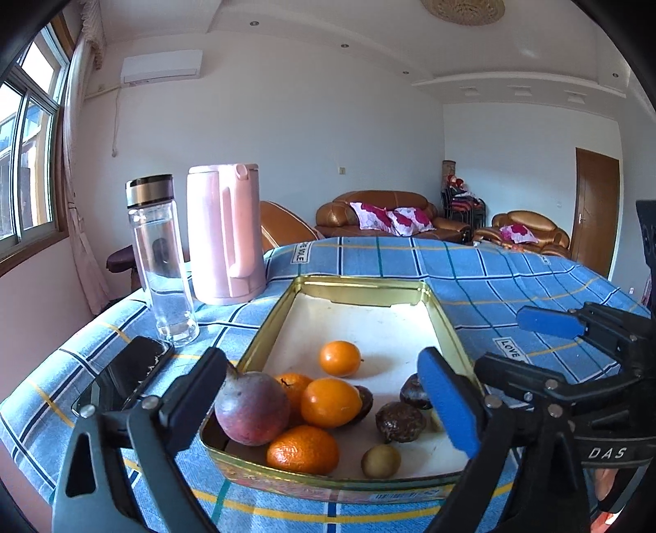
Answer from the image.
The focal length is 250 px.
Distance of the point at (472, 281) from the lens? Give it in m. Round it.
around 0.44 m

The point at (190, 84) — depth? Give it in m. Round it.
around 1.58 m

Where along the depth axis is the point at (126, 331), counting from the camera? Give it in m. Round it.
around 0.27 m

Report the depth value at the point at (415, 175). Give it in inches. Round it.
around 141 in

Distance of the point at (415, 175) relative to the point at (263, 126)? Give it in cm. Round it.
around 255 cm

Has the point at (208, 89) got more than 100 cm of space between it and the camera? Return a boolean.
true

